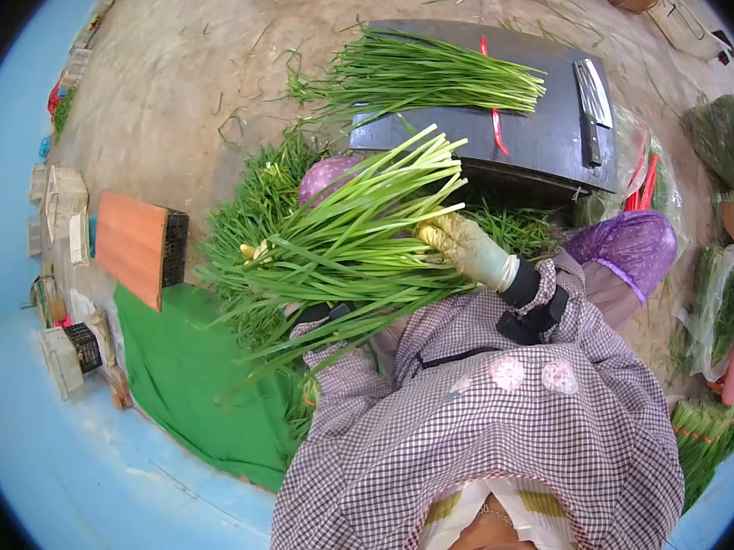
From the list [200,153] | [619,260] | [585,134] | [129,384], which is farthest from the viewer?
[129,384]

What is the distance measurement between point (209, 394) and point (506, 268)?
1.33m

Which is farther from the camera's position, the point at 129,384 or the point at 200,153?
the point at 129,384

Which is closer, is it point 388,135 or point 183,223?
point 388,135

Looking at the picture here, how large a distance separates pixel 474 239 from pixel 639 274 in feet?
1.05

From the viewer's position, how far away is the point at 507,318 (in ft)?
1.13

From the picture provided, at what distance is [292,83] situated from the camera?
828 mm

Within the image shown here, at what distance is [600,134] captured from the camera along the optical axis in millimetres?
395

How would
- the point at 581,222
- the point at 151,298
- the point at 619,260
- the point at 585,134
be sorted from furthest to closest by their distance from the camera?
the point at 151,298, the point at 581,222, the point at 585,134, the point at 619,260

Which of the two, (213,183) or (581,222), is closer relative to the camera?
(581,222)

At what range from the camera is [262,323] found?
2.314 ft

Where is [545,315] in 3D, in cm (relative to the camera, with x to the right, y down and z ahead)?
(22.0, 5.0, 29.7)

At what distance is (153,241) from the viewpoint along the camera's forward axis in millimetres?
731

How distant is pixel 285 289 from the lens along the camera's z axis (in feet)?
1.24

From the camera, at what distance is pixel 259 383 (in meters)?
1.01

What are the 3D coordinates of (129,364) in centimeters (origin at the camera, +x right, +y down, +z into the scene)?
(-148.2, 54.8, 121.6)

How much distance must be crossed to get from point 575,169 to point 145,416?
7.925 feet

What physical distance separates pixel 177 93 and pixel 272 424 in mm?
1604

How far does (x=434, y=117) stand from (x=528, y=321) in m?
0.42

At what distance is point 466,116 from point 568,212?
0.46 meters

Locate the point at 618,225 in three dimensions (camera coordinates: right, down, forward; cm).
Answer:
(46.0, -9.3, 35.7)

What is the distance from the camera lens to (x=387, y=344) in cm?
46.9

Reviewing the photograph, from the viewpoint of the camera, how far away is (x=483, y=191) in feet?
2.23
